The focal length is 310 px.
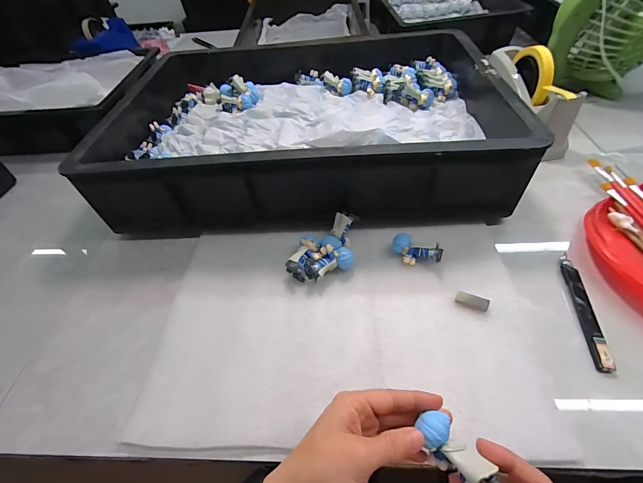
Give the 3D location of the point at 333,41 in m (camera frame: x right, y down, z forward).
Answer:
(0.024, -0.405, 0.623)

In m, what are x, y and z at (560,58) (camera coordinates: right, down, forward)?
(0.456, -0.347, 0.587)

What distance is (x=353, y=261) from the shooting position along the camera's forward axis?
0.402 meters

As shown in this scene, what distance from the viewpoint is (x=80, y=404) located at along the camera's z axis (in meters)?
0.322

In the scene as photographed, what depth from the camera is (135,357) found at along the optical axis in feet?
1.144

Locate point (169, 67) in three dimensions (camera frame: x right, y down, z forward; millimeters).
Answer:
(-306, -348, 620)

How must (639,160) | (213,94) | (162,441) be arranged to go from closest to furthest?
1. (162,441)
2. (639,160)
3. (213,94)

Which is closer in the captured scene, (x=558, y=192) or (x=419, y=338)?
(x=419, y=338)

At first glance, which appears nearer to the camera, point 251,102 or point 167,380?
point 167,380

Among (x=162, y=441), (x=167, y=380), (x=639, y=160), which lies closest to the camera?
(x=162, y=441)

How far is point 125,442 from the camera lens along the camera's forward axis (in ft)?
0.966

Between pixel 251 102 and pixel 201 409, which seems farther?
pixel 251 102

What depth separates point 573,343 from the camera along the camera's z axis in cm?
32.1

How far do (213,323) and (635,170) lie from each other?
0.637m

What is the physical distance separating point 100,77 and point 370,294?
0.841 m

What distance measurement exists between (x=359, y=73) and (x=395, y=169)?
0.854 ft

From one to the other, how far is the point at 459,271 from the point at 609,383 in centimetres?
16.8

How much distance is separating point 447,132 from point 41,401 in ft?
1.988

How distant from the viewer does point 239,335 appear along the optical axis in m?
0.352

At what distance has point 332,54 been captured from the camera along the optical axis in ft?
2.075

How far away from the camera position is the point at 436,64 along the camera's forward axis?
59.8cm

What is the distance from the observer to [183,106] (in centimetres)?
59.0

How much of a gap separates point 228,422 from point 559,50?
80.4 centimetres
